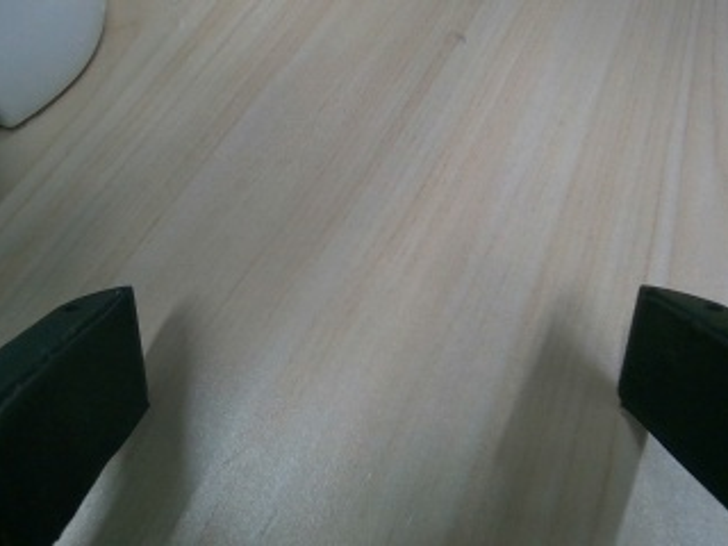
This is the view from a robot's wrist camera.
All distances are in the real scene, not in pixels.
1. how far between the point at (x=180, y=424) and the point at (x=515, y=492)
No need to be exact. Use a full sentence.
A string stretched from the point at (x=180, y=424) to the point at (x=515, y=492) would measure 6 centimetres.
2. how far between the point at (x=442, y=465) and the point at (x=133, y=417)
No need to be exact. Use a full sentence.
A string stretched from the point at (x=442, y=465) to the point at (x=133, y=417) would measure 6 centimetres.
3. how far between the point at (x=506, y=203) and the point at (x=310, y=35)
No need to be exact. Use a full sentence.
A string stretched from the point at (x=506, y=203) to the point at (x=310, y=35) would measure 8 centimetres.
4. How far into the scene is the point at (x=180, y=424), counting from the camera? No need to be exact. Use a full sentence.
Relative to the camera, the point at (x=180, y=424) sits at a depth of 9 centimetres.
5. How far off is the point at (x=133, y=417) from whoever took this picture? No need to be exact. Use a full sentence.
Along the camera's viewing axis, the point at (x=133, y=417) is 8 centimetres out.
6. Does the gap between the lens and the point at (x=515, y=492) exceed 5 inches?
no
